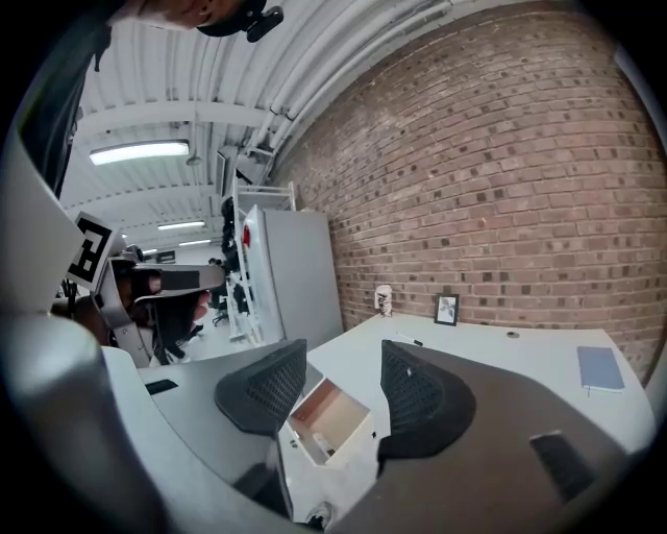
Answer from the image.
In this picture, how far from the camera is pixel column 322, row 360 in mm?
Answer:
571
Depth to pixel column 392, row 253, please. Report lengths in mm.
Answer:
891
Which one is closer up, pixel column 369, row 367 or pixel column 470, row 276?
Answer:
pixel column 369, row 367
